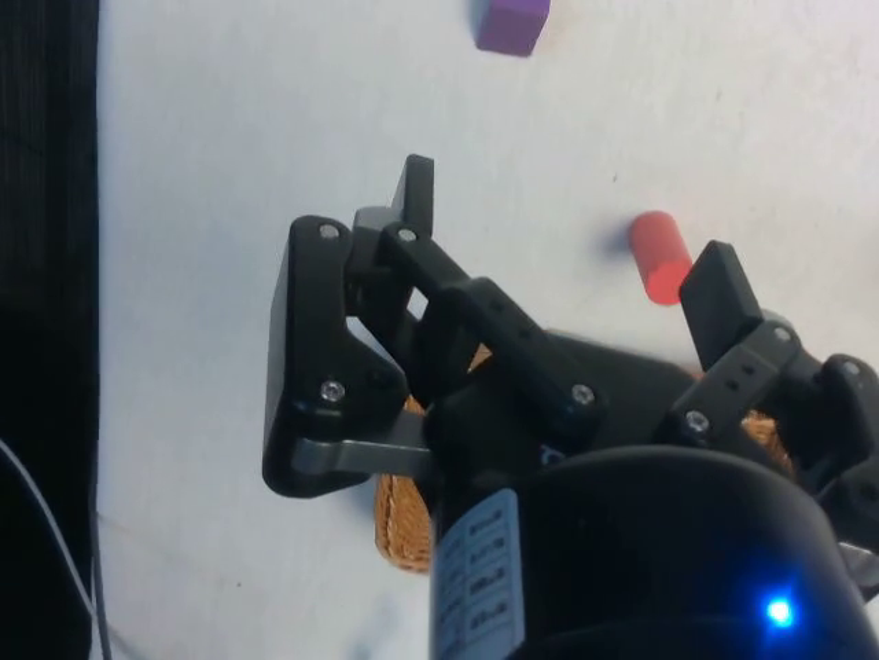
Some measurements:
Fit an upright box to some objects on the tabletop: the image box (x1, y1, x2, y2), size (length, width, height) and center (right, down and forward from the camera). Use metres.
1. red cylinder: [629, 210, 692, 305]; [0.030, 0.024, 0.061]; [0.124, -0.046, 0.486] m

